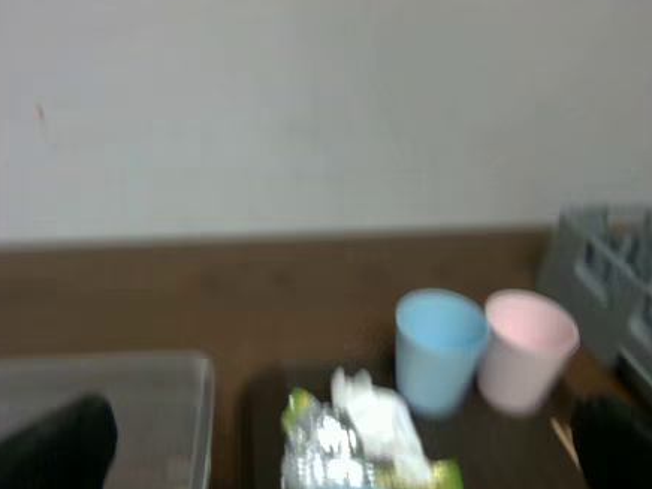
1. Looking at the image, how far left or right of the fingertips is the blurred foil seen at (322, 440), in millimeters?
Left by 18 mm
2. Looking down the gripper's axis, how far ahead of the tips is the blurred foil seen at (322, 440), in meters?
0.184 m
